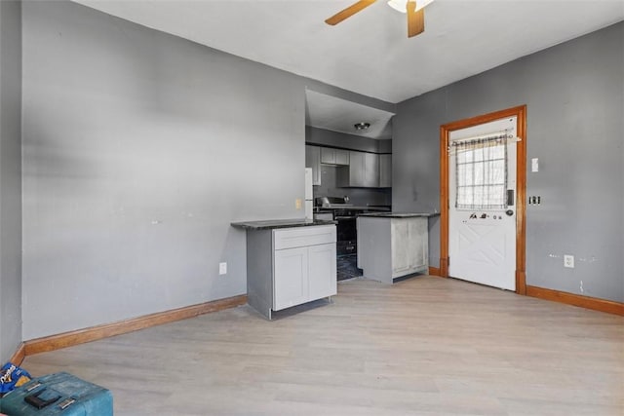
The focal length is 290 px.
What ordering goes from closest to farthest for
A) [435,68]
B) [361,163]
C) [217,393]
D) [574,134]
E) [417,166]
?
[217,393], [574,134], [435,68], [417,166], [361,163]

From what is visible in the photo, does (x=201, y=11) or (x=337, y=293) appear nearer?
(x=201, y=11)

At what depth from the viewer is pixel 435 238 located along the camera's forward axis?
403cm

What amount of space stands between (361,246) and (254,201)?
1704 mm

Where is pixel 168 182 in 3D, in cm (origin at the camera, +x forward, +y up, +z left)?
(252, 22, 126)

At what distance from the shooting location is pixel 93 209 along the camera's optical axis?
2186 mm

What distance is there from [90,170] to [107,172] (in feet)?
0.36

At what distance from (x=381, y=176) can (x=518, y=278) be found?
12.2ft

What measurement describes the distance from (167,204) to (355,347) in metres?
1.93

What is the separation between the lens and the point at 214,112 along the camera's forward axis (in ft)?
9.09

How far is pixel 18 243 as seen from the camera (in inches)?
73.6

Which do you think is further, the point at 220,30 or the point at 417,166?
the point at 417,166

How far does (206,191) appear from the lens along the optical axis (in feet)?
8.91

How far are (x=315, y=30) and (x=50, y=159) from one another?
2.29 metres

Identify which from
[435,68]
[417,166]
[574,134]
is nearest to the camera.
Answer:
[574,134]

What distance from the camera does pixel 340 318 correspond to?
8.40ft

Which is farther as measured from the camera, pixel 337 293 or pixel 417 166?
pixel 417 166

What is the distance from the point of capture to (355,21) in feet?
7.86

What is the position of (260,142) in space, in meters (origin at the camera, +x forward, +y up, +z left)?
(3.08, 0.70, 0.55)

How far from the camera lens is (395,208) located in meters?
4.57

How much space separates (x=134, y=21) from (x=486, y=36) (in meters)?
3.08

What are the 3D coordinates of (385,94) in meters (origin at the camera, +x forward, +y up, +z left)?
(4.09, 1.62, -1.05)

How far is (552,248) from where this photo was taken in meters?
2.92
